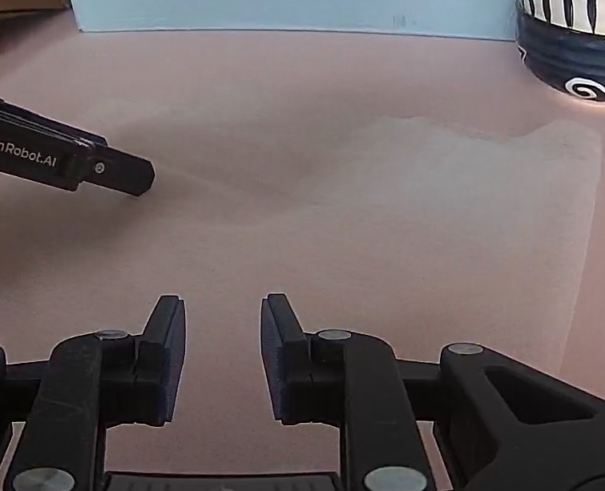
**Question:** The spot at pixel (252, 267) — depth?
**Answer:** 24.2 cm.

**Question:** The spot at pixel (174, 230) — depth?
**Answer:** 26.7 cm.

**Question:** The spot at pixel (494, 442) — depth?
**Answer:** 6.9 cm.

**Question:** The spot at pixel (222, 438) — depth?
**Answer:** 17.7 cm.

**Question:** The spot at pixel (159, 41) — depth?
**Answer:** 49.9 cm.

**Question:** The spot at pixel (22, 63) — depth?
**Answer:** 50.0 cm.

